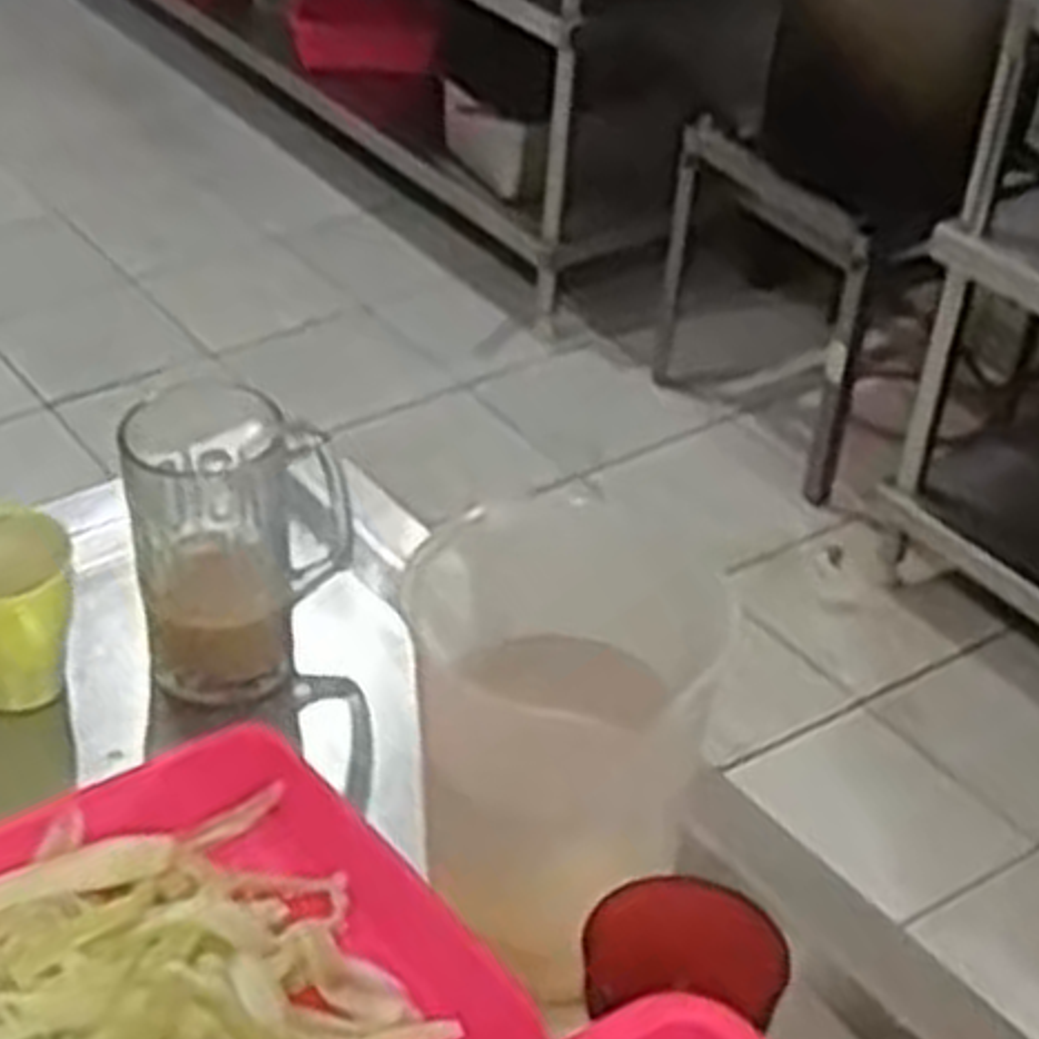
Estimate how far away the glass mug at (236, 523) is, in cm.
102.1
